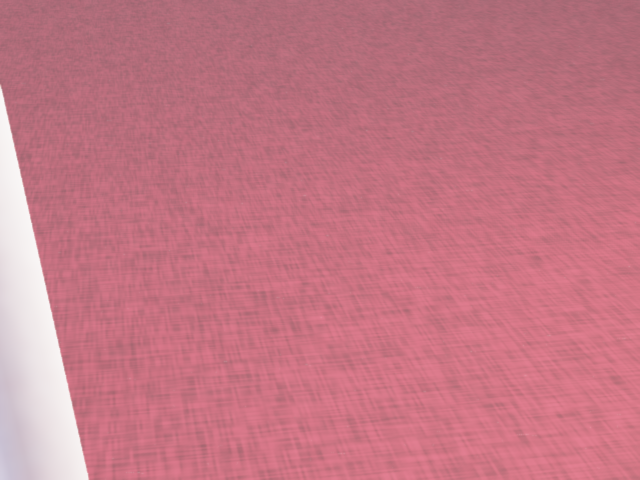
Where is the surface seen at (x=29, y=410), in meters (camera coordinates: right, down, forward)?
(-0.119, 0.070, 0.464)

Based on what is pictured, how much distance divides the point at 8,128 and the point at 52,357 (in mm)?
98

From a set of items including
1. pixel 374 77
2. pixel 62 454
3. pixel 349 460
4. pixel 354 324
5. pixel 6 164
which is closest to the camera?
pixel 6 164

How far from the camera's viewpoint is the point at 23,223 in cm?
45.9

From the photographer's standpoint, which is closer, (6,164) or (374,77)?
(6,164)

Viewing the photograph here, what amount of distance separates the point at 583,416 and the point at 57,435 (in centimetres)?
69.0

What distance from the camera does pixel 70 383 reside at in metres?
1.118

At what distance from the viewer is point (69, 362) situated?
3.811 ft

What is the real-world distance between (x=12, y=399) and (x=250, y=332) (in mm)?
775

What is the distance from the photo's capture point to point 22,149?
6.279 feet

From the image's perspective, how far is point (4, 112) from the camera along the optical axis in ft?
1.476

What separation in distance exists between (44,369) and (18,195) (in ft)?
0.240

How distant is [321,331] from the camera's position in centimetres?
123.5

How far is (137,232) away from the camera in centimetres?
153.0

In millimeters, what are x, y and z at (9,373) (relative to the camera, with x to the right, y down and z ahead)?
(-125, 54, 456)

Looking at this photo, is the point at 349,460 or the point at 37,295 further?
the point at 349,460

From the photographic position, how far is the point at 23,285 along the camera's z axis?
1.498ft

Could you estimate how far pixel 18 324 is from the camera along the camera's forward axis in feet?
1.496

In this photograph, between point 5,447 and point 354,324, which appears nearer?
point 5,447

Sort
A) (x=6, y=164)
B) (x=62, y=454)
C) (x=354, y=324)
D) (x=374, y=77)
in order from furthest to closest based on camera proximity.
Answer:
(x=374, y=77), (x=354, y=324), (x=62, y=454), (x=6, y=164)

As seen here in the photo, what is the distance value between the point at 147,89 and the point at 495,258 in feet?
3.694

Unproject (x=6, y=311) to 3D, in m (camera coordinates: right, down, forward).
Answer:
(-0.125, 0.029, 0.451)

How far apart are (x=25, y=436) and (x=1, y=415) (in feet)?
0.047
